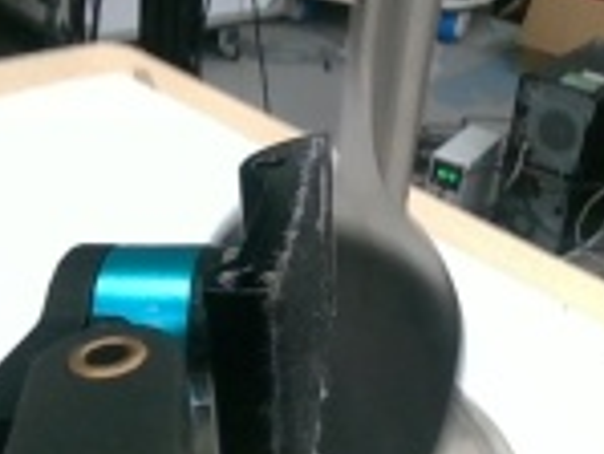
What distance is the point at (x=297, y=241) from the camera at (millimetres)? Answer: Roughly 86 millimetres.
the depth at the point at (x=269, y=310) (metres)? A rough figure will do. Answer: Roughly 0.08 metres.
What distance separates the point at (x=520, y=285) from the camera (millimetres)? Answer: Roughly 470 millimetres.
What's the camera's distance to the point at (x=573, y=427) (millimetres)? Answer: Roughly 376 millimetres.
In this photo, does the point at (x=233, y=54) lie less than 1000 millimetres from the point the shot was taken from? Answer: No.
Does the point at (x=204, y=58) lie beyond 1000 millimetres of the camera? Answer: Yes.
